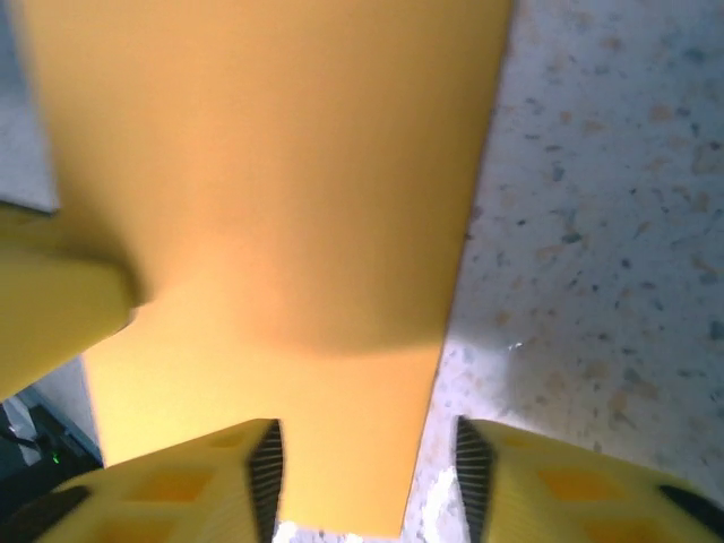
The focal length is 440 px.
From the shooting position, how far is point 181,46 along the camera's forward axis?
0.095 m

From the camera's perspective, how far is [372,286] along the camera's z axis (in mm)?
105

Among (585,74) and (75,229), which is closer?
(585,74)

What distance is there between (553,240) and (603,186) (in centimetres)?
1.3

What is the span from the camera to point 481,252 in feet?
0.300

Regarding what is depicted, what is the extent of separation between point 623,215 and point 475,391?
0.051 meters

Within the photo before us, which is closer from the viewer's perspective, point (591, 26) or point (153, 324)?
point (591, 26)

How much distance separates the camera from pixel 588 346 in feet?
0.275

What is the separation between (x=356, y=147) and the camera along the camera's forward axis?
9.3 centimetres

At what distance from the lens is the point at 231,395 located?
13.1 cm

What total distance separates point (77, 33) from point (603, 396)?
0.137 m

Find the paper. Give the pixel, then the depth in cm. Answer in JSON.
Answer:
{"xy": [272, 204], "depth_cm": 10.4}

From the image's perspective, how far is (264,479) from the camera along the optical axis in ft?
0.256

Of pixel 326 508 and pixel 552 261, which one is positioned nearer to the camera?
pixel 552 261

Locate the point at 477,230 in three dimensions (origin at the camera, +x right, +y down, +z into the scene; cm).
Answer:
(2.3, -0.9, 9.0)

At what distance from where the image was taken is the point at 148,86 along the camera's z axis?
100mm

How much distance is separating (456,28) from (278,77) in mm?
37

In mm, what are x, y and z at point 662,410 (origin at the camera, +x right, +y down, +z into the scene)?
(54, 24, 79)
